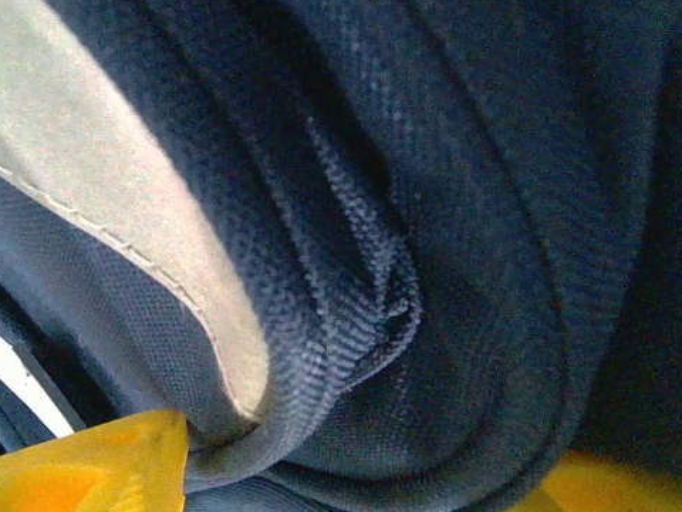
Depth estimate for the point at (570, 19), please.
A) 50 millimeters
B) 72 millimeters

A

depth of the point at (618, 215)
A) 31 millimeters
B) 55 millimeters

B

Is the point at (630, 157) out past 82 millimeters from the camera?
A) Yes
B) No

B

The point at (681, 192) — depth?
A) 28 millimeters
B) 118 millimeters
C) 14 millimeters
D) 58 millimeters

D

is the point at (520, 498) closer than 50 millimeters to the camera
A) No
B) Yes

A

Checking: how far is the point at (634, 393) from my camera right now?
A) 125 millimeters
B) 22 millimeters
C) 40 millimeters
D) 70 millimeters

D

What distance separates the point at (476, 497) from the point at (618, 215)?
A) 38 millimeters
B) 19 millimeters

A

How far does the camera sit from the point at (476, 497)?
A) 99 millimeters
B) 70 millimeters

B

